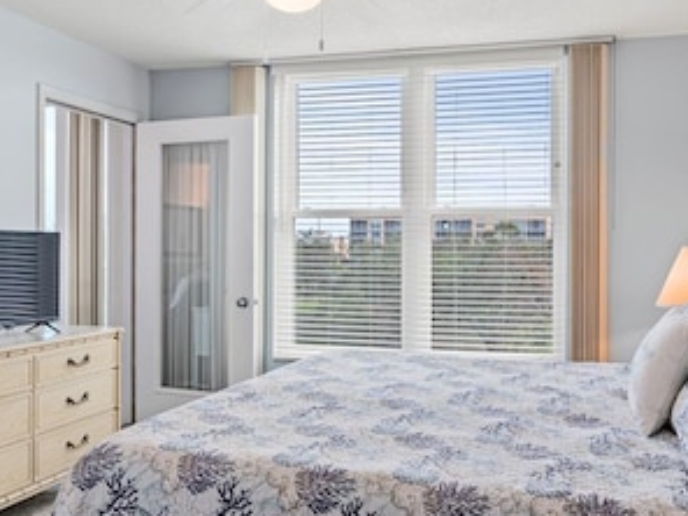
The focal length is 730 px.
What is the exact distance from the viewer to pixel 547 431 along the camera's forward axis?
2.12 meters

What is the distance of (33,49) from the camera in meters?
4.29

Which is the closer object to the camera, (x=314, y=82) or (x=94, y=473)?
(x=94, y=473)

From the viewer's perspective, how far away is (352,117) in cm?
507

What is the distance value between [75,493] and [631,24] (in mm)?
3842

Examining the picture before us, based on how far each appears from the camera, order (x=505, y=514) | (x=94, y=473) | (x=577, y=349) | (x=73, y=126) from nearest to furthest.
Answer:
(x=505, y=514)
(x=94, y=473)
(x=577, y=349)
(x=73, y=126)

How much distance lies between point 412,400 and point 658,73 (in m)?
2.98

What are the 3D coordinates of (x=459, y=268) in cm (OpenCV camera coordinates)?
(76, 8, 483)

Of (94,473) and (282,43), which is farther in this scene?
(282,43)

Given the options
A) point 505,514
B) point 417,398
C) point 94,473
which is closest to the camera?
point 505,514

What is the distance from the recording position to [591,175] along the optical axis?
451cm

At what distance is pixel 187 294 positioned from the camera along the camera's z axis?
5120 millimetres

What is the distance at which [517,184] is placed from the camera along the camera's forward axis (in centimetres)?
473

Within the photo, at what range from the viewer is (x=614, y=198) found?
452 centimetres

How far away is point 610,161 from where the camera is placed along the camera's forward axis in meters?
4.53

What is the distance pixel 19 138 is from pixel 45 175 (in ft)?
1.12

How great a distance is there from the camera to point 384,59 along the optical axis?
4907 millimetres

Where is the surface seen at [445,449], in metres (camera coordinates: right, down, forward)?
(0.27, 0.51, 1.90)

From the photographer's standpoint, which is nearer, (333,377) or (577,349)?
(333,377)

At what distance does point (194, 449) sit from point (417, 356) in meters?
1.83

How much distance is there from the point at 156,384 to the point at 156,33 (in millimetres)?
2284

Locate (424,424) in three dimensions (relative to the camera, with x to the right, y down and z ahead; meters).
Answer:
(0.25, 0.51, 2.21)

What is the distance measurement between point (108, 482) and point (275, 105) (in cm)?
370
